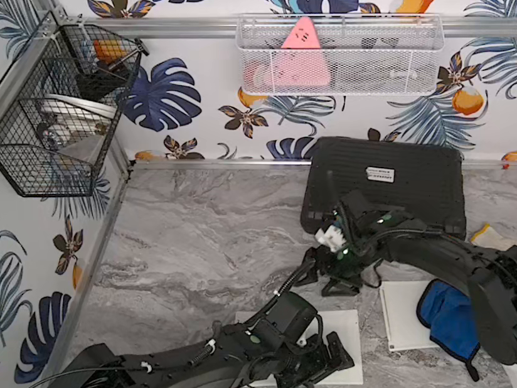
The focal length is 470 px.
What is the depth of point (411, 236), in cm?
70.2
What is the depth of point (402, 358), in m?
0.912
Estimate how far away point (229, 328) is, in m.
0.655
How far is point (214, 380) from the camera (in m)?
0.579
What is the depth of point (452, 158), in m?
1.163
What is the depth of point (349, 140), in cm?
121.7
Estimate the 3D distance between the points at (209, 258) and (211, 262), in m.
0.008
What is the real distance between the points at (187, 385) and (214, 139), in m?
0.815
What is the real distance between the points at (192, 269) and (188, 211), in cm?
16.9
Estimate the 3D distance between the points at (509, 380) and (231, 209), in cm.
74.8
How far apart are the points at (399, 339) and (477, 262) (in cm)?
37.2
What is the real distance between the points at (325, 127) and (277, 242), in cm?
32.6
